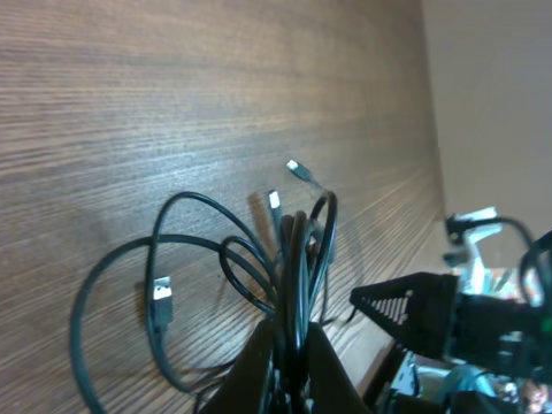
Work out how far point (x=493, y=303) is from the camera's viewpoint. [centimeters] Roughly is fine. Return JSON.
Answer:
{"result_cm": 28}
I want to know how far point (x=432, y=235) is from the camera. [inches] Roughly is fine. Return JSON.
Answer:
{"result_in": 31}
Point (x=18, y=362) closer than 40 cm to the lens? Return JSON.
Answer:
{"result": true}
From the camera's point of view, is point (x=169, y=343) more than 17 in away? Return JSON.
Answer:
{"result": false}
